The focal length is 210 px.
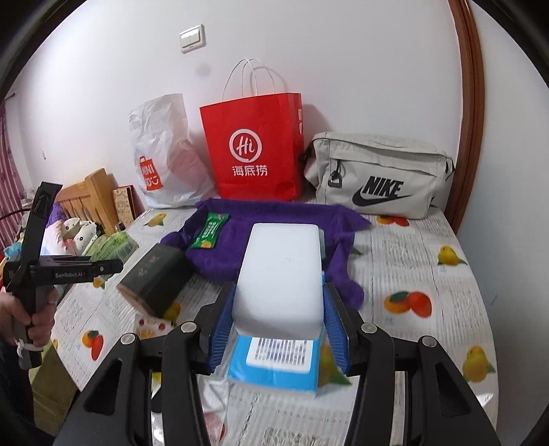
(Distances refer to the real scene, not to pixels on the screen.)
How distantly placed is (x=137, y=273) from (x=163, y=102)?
1.337 feet

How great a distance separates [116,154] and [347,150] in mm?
968

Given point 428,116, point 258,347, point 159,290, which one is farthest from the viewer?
point 428,116

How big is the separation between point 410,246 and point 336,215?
0.17 metres

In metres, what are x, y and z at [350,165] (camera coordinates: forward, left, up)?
(0.429, -0.156, 0.148)

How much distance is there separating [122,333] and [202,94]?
2.133 feet

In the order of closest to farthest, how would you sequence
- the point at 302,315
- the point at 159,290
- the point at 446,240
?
1. the point at 302,315
2. the point at 159,290
3. the point at 446,240

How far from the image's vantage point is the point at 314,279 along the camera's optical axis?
11.5cm

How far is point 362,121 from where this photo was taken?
1.569 ft

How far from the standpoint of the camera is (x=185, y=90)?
1.683ft

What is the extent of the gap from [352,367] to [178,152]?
0.57 meters

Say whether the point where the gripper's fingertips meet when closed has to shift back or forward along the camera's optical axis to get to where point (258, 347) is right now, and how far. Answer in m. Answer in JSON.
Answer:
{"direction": "forward", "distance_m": 0.066}

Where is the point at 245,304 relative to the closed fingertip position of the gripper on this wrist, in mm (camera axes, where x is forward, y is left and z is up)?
(-25, 19, 0)

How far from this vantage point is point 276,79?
1.507 ft

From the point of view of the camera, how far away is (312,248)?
5.16 inches

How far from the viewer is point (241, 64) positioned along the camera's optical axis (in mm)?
445

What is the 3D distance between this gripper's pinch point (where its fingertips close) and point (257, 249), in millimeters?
31

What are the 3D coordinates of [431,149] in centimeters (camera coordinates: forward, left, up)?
(37.0, -35.6, 19.6)

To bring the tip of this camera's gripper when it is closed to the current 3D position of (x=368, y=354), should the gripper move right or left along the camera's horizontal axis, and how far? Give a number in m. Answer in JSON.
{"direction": "right", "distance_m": 0.031}

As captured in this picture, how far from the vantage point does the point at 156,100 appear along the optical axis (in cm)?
38.0

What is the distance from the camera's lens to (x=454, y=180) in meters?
0.47

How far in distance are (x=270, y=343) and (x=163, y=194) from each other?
50.6 centimetres

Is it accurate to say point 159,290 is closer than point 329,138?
Yes

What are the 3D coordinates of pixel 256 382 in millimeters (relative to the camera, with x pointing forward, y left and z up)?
(164, 22, -142)

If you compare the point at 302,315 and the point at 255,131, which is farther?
the point at 255,131

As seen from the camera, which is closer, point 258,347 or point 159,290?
point 258,347

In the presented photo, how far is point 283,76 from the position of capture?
451 mm
